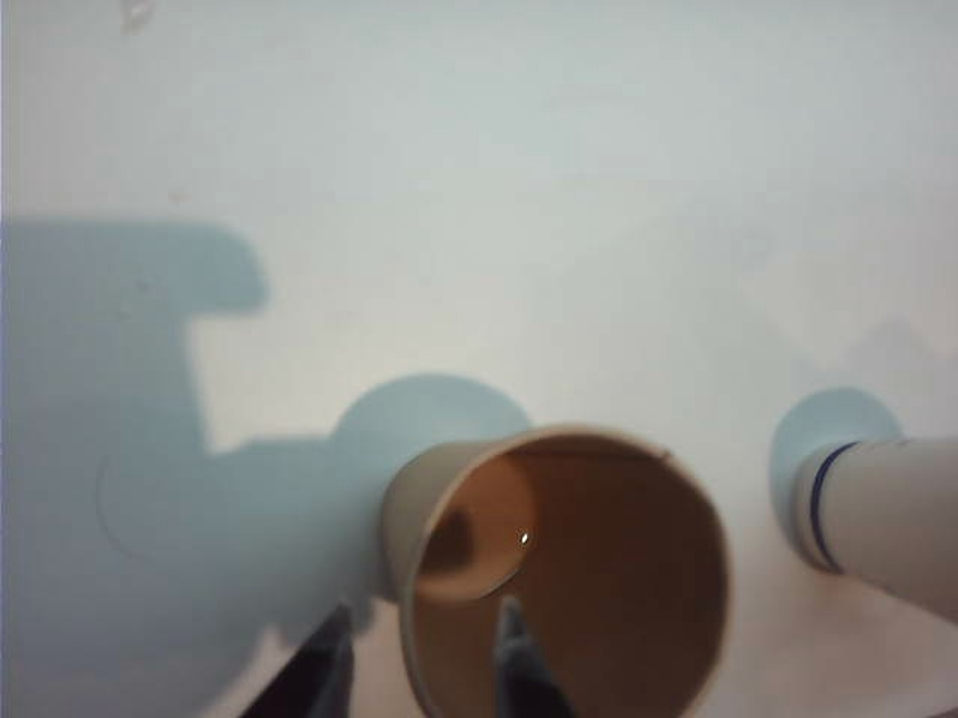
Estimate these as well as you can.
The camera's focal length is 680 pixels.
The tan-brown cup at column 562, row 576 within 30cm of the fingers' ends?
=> Yep.
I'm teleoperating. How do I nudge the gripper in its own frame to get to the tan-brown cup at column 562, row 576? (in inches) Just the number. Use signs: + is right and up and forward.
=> 1.2, -3.1, 3.4
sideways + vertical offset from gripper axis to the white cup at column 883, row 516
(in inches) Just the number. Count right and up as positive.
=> 5.5, -3.1
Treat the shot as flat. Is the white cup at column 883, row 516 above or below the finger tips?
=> Above.
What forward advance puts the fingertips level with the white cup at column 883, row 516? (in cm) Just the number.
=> 11.3
